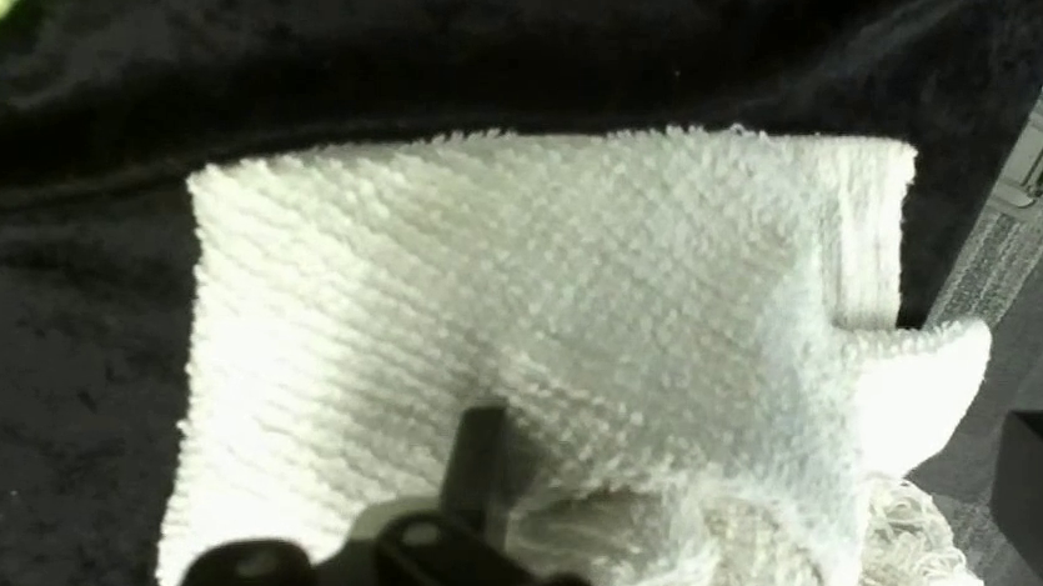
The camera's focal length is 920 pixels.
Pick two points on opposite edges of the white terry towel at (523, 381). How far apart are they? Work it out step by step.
Actual size ≈ 17.2 cm
Endpoints: (190, 368), (969, 400)
Size in pixels = √((969 - 190)² + (400 - 368)²) = 780 px
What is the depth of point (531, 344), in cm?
16.0
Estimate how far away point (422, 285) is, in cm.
15.9
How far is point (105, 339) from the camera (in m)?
0.194
